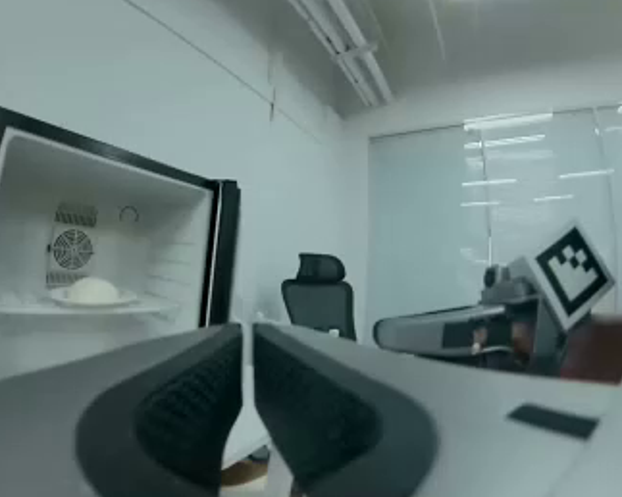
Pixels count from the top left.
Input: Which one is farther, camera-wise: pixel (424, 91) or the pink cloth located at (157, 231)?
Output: I can't find the pink cloth in this picture.
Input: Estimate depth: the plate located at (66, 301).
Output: About 0.35 meters from the camera.
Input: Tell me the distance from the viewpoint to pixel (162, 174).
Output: It's about 0.44 meters away.
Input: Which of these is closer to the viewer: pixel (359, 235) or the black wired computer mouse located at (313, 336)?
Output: I can't tell, because I don't see any black wired computer mouse.
